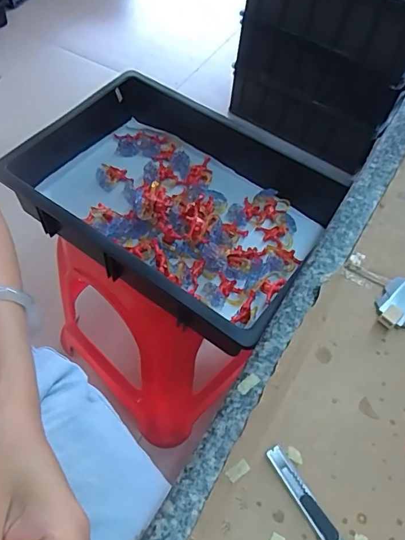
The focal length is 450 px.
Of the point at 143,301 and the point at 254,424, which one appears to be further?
the point at 143,301

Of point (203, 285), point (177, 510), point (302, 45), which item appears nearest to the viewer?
point (177, 510)

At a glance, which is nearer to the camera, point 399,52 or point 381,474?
point 381,474

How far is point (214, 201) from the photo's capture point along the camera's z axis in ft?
2.390

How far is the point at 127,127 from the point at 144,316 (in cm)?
35.9

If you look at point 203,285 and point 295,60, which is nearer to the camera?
point 203,285

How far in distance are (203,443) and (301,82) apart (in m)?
1.403

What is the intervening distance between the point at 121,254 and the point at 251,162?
0.298m

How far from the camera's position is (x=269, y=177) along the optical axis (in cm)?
73.6

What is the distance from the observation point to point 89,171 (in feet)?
2.452

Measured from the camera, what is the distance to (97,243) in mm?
584

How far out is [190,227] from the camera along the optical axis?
25.64 inches

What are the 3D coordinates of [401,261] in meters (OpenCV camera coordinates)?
(0.159, -0.006, 0.378)

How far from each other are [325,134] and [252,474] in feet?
4.533

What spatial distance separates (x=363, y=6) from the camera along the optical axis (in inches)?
46.09

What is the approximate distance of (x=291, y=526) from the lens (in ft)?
0.878

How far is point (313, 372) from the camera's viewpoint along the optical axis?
32.3 centimetres

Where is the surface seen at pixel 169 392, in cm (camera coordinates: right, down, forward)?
(-6.4, 23.6, 84.7)

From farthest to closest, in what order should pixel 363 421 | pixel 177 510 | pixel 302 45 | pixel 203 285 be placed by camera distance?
pixel 302 45 → pixel 203 285 → pixel 363 421 → pixel 177 510

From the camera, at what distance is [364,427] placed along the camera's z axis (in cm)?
30.5

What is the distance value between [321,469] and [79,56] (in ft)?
7.004

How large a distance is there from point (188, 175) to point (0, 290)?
20.00 inches

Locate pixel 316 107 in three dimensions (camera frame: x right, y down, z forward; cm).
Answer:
(35.2, -50.7, 147.1)
